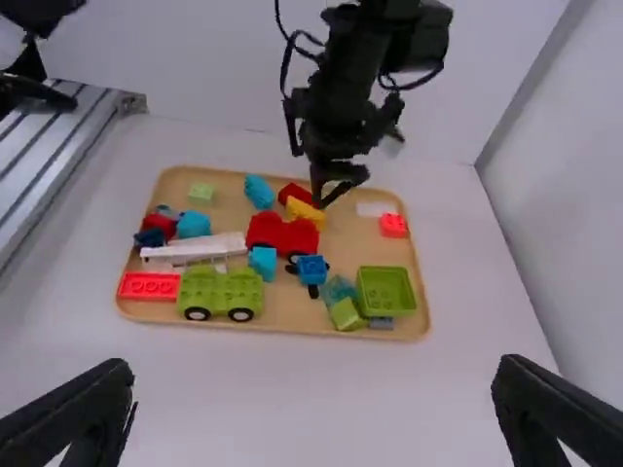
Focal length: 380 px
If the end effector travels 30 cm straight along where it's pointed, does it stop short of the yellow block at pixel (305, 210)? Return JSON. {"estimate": true}
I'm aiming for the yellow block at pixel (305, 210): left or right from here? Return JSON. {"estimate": "left"}
